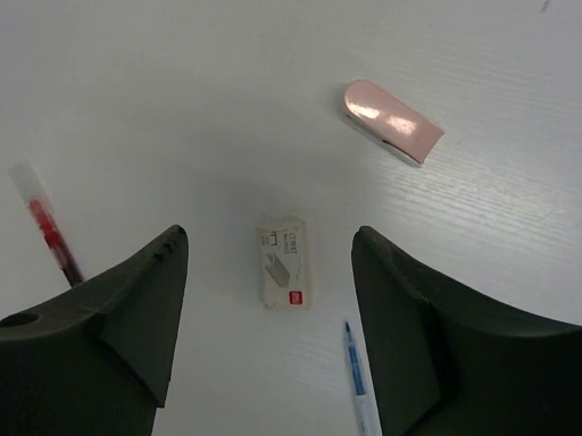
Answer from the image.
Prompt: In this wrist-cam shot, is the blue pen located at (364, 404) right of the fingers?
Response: Yes

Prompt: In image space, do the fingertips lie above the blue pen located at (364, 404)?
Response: Yes

